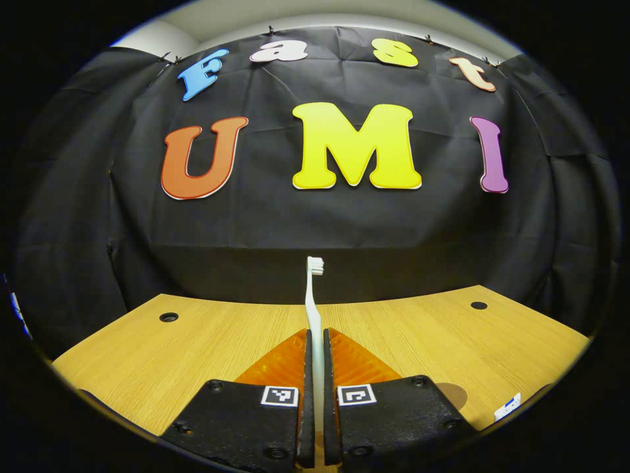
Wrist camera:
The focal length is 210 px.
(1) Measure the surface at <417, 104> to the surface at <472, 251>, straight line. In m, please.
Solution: 0.601
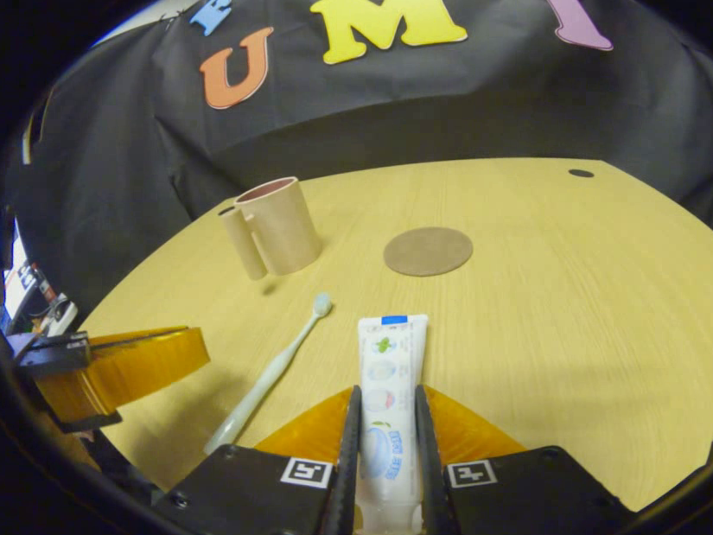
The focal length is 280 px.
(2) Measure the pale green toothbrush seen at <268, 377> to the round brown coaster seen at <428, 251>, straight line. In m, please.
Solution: 0.198
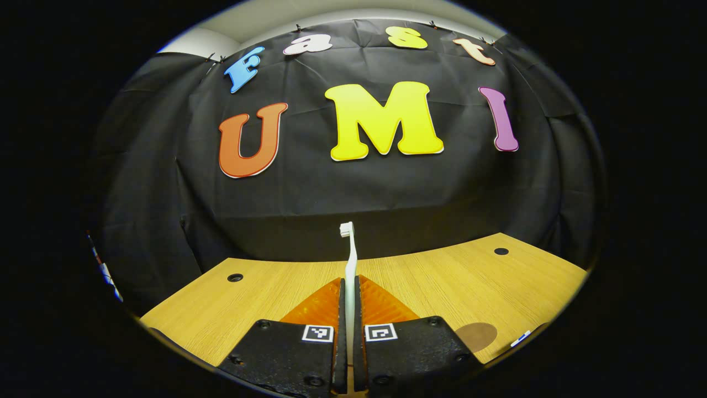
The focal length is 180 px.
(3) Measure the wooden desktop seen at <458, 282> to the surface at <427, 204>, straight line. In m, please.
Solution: 0.280
